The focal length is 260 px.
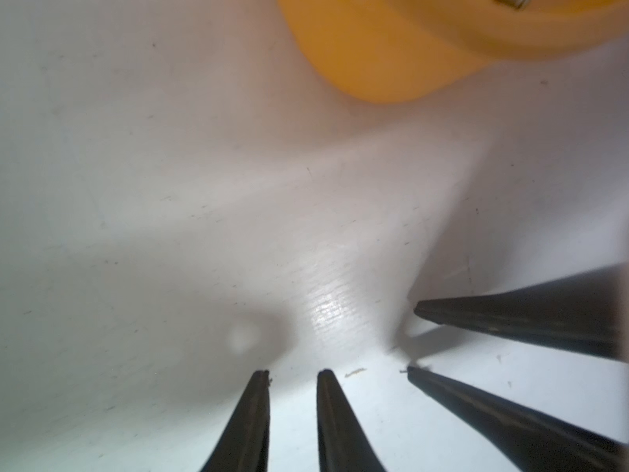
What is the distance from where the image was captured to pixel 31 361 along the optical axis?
92 mm

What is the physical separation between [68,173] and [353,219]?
0.107 meters

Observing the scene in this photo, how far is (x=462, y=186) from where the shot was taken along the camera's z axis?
0.123m

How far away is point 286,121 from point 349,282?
0.068 m

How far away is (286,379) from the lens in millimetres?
118

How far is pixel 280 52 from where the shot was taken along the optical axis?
98 mm

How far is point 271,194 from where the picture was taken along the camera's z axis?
104 millimetres

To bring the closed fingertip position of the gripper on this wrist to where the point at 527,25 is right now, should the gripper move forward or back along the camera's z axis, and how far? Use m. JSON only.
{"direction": "back", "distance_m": 0.046}

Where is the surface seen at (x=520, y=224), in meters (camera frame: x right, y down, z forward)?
(0.098, -0.005, 0.134)

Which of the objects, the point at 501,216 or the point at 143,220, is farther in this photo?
the point at 501,216

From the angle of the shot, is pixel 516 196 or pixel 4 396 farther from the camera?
pixel 516 196

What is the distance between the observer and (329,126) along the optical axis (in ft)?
0.346

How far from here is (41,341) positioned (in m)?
0.092

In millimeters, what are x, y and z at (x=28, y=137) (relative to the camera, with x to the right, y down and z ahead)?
(-98, -32, 83)

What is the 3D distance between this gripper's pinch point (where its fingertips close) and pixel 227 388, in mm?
37

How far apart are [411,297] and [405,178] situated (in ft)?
0.166

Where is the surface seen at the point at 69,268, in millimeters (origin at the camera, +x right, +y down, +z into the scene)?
(-90, 11, 91)

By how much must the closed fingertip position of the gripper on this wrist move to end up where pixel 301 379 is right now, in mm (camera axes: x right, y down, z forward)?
(0, 11, 24)

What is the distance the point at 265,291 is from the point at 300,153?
0.178ft

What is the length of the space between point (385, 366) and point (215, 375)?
7.8cm

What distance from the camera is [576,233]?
0.467 ft

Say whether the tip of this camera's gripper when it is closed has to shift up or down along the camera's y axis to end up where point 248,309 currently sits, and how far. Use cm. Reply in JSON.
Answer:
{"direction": "up", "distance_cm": 2.1}

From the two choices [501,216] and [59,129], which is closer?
[59,129]

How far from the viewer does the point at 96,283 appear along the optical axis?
94 millimetres

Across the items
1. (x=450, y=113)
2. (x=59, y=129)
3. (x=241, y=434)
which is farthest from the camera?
(x=450, y=113)

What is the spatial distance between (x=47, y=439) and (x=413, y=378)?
0.153 m

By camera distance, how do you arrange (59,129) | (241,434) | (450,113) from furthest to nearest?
(450,113) > (59,129) > (241,434)
